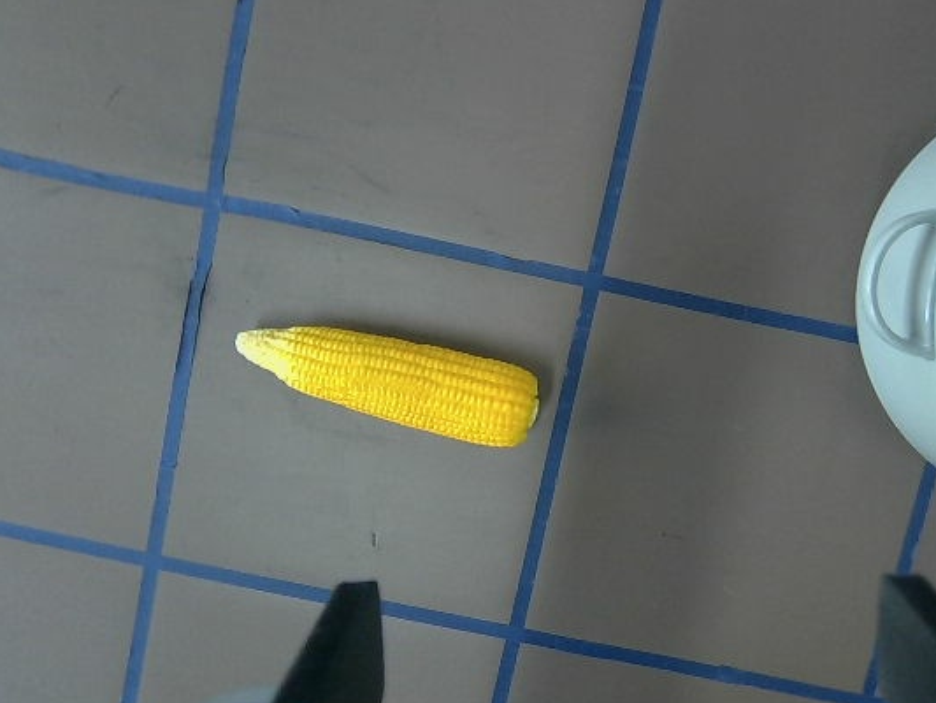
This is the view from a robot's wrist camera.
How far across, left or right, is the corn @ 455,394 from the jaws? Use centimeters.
7.3 centimetres to the left.
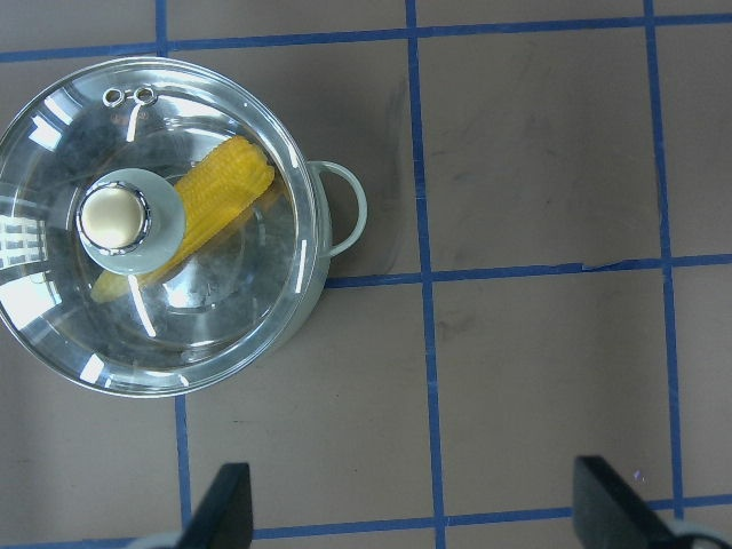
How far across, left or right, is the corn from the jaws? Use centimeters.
11.8 centimetres to the left.
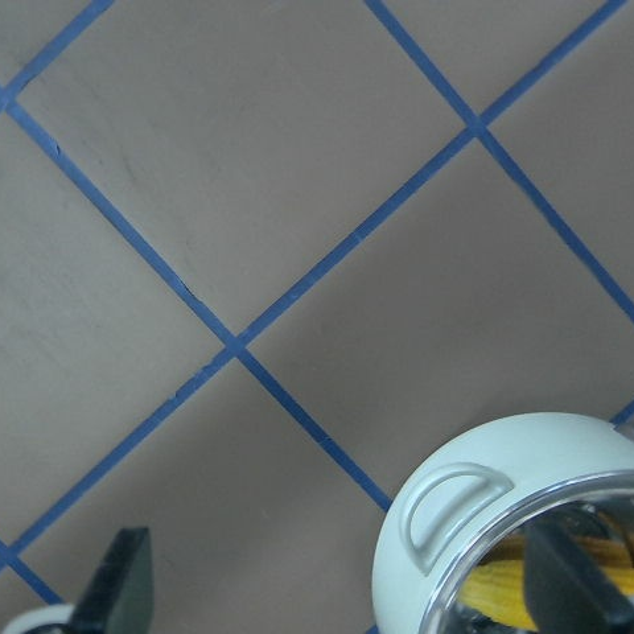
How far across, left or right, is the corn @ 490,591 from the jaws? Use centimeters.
12.5 centimetres to the right.
